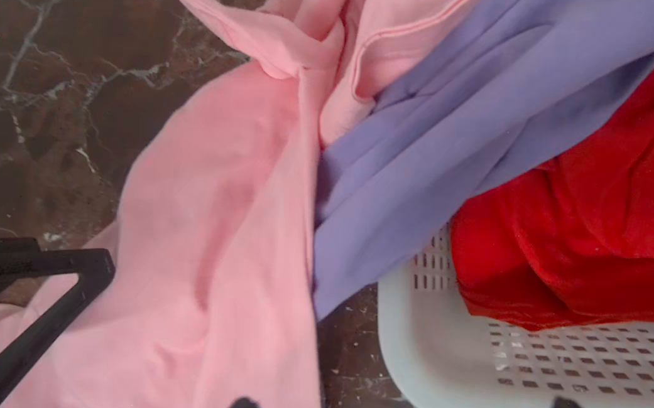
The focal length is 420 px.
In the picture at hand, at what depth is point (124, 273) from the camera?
25.1 centimetres

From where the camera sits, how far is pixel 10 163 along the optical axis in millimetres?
411

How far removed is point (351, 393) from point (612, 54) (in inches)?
9.46

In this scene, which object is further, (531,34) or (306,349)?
(306,349)

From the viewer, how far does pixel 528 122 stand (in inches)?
6.89

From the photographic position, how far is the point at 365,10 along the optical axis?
0.667 ft

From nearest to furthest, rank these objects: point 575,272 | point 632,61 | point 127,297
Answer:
point 632,61 < point 575,272 < point 127,297

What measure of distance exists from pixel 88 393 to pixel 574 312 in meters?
0.271

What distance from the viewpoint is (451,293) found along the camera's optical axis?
0.241m

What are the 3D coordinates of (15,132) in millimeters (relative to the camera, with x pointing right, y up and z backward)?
(-262, 60, -417)

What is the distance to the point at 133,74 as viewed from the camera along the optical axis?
390 mm

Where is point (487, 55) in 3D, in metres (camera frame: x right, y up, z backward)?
(0.073, 0.063, -0.178)

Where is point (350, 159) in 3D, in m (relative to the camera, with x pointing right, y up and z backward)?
(0.012, 0.019, -0.194)

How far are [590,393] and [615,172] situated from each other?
0.341 feet

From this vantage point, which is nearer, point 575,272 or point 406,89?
point 406,89

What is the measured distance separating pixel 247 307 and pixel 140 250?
0.075 m

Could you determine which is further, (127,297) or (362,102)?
(127,297)

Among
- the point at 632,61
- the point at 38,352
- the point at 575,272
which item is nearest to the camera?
the point at 632,61

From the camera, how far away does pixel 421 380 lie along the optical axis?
177mm

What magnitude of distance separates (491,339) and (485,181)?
91 millimetres

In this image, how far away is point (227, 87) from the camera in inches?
10.67

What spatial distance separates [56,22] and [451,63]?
39.5 centimetres

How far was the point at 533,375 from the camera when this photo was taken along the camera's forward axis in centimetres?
18.6
